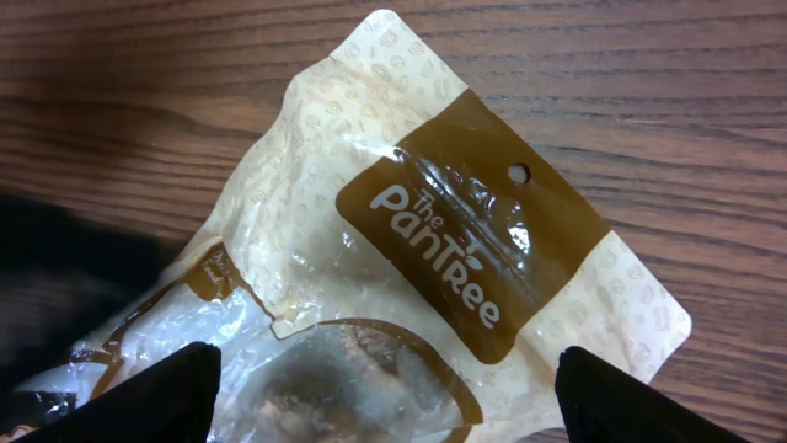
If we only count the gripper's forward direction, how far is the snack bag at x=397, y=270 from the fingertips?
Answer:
0.047 m
